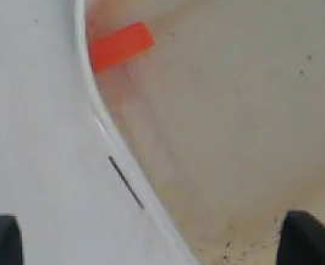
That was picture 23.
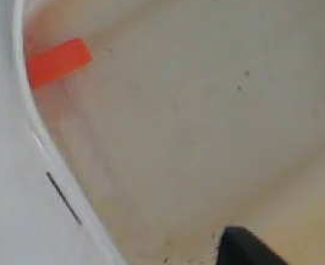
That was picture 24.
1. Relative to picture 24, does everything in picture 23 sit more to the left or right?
Right
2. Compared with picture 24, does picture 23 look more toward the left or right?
Left
